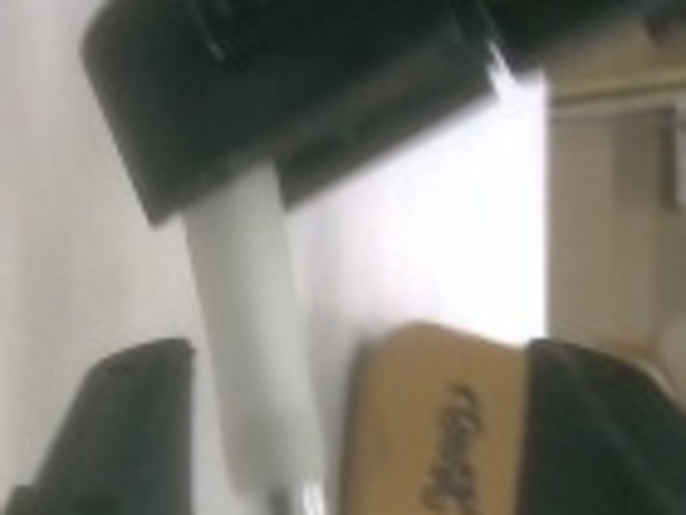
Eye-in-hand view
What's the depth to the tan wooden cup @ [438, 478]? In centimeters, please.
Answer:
26.1 centimeters
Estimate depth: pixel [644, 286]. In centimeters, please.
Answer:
170.3 centimeters
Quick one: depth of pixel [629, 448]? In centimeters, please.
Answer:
8.3 centimeters
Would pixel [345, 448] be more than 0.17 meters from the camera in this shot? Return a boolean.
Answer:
true
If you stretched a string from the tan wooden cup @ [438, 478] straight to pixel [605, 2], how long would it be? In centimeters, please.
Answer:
15.9 centimeters
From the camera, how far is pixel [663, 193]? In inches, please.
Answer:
66.9 inches
